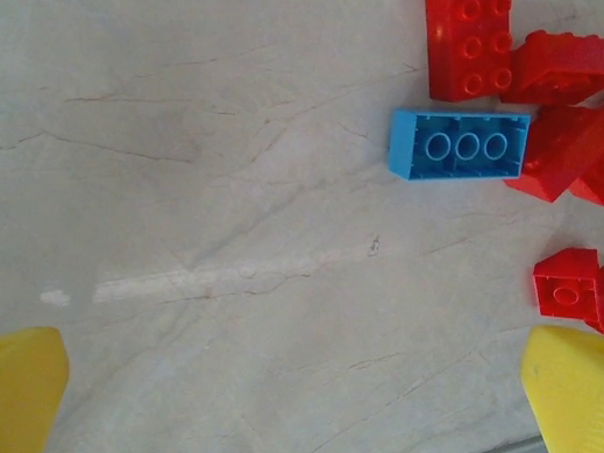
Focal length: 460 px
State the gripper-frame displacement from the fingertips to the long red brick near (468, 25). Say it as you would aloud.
right by three inches, up by two inches, forward by six inches

